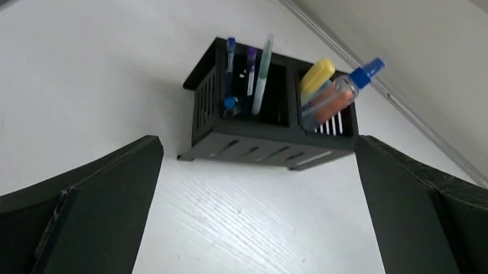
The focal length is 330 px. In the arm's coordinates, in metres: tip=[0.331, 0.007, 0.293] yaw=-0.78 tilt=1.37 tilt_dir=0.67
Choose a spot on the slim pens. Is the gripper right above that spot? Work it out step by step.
Slim pens: pixel (262, 72)
Spot straight below the gripper: (140, 214)
Gap right in the image ≈ 0.081 m
Gap up in the image ≈ 0.137 m
Image right, in the arm's axes = (cos(yaw), sin(yaw)) = (cos(-0.78), sin(-0.78)) = (0.711, -0.703)
Image up, in the arm's axes = (-sin(yaw), cos(yaw)) = (0.703, 0.711)
Move = gap right × image right + gap up × image up = 0.081 × (0.711, -0.703) + 0.137 × (0.703, 0.711) = (0.154, 0.040) m
New position = tip + move = (0.331, 0.007) + (0.154, 0.040) = (0.485, 0.047) m
Length of the move = √(0.154² + 0.040²) = 0.159 m
Lined up (within 0.02 m)? 0.159 ≥ 0.02, so no
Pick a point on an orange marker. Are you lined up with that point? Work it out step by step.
Orange marker: pixel (331, 101)
Spot straight below the gripper: (140, 214)
Gap right in the image ≈ 0.163 m
Gap up in the image ≈ 0.115 m
Image right, in the arm's axes = (cos(yaw), sin(yaw)) = (cos(-0.78), sin(-0.78)) = (0.711, -0.703)
Image up, in the arm's axes = (-sin(yaw), cos(yaw)) = (0.703, 0.711)
Move = gap right × image right + gap up × image up = 0.163 × (0.711, -0.703) + 0.115 × (0.703, 0.711) = (0.197, -0.033) m
New position = tip + move = (0.331, 0.007) + (0.197, -0.033) = (0.528, -0.026) m
Length of the move = √(0.197² + (-0.033)²) = 0.200 m
Lined up (within 0.02 m)? 0.200 ≥ 0.02, so no
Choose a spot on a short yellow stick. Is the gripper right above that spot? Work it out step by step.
Short yellow stick: pixel (318, 78)
Spot straight below the gripper: (140, 214)
Gap right in the image ≈ 0.144 m
Gap up in the image ≈ 0.140 m
Image right, in the arm's axes = (cos(yaw), sin(yaw)) = (cos(-0.78), sin(-0.78)) = (0.711, -0.703)
Image up, in the arm's axes = (-sin(yaw), cos(yaw)) = (0.703, 0.711)
Move = gap right × image right + gap up × image up = 0.144 × (0.711, -0.703) + 0.140 × (0.703, 0.711) = (0.201, -0.002) m
New position = tip + move = (0.331, 0.007) + (0.201, -0.002) = (0.532, 0.005) m
Length of the move = √(0.201² + (-0.002)²) = 0.201 m
Lined up (within 0.02 m)? 0.201 ≥ 0.02, so no
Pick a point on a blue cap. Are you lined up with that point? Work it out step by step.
Blue cap: pixel (364, 74)
Spot straight below the gripper: (140, 214)
Gap right in the image ≈ 0.185 m
Gap up in the image ≈ 0.139 m
Image right, in the arm's axes = (cos(yaw), sin(yaw)) = (cos(-0.78), sin(-0.78)) = (0.711, -0.703)
Image up, in the arm's axes = (-sin(yaw), cos(yaw)) = (0.703, 0.711)
Move = gap right × image right + gap up × image up = 0.185 × (0.711, -0.703) + 0.139 × (0.703, 0.711) = (0.229, -0.031) m
New position = tip + move = (0.331, 0.007) + (0.229, -0.031) = (0.560, -0.024) m
Length of the move = √(0.229² + (-0.031)²) = 0.231 m
Lined up (within 0.02 m)? 0.231 ≥ 0.02, so no
